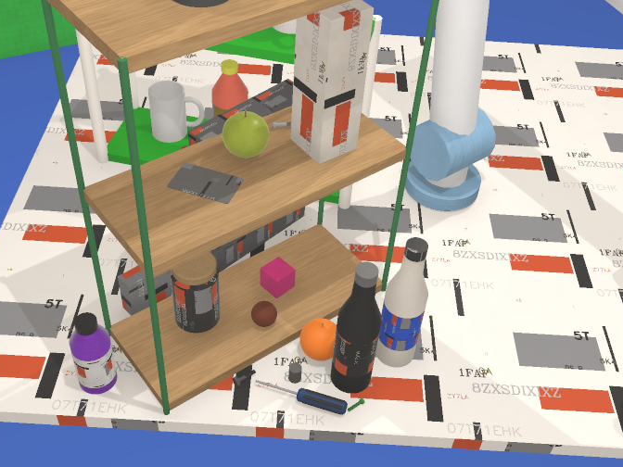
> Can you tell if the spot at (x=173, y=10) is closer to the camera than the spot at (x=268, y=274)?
yes
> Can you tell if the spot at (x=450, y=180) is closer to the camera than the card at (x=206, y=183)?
no
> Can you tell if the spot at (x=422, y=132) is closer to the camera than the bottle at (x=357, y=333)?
no
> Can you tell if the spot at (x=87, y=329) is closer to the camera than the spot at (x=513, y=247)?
yes
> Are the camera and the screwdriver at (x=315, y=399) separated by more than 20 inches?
yes
